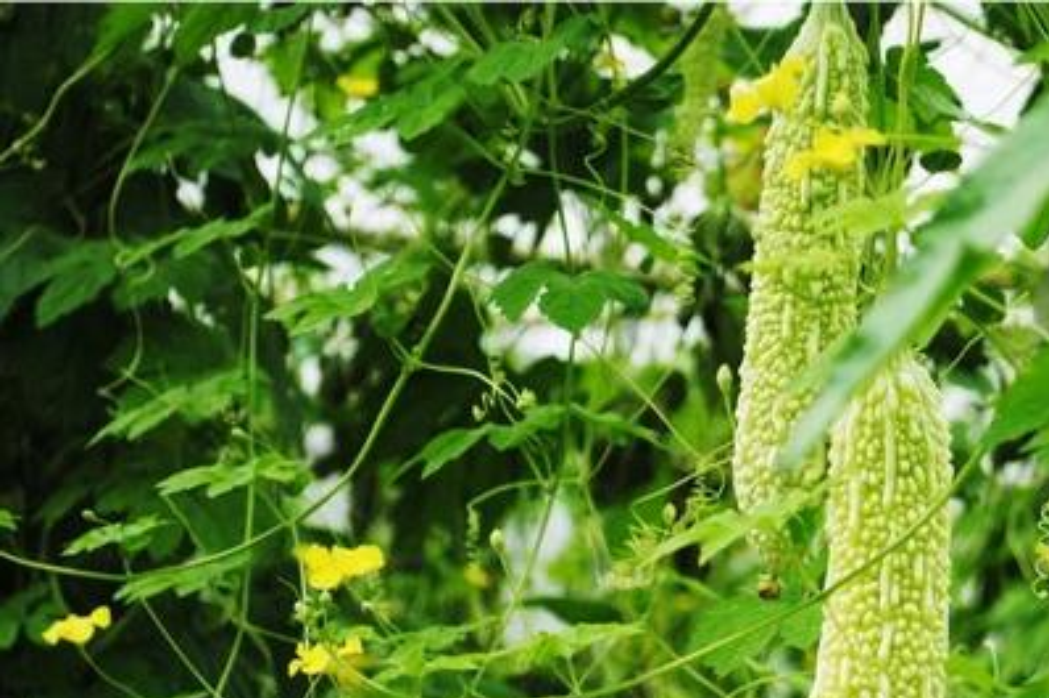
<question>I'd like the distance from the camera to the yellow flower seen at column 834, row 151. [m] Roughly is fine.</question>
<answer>1.5</answer>
